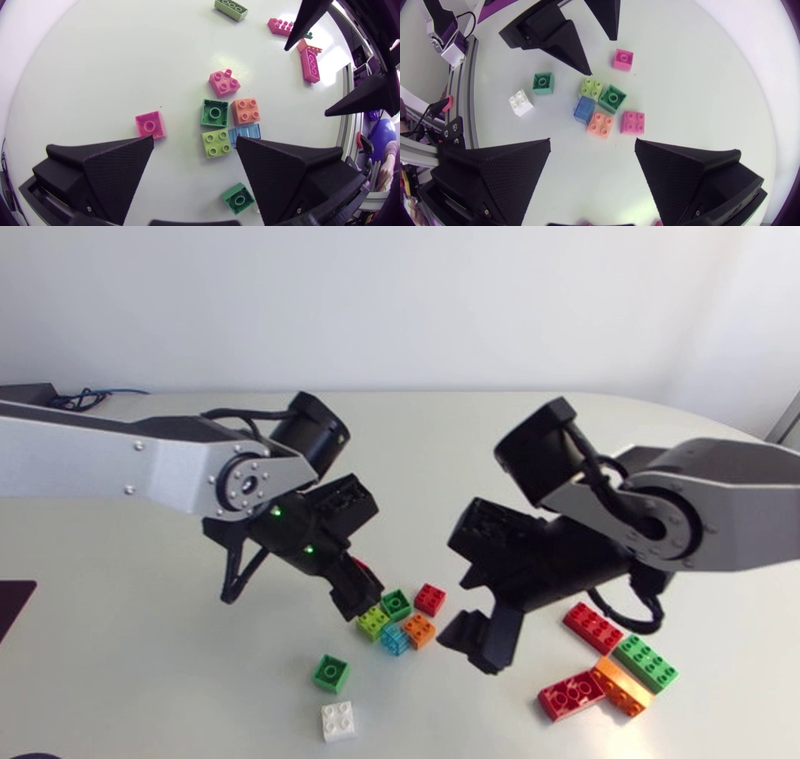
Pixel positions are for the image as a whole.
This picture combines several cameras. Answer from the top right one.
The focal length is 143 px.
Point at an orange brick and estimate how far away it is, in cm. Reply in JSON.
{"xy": [599, 124], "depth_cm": 19.8}
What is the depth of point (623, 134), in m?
0.212
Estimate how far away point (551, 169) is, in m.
0.193
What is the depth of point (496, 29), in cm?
31.3
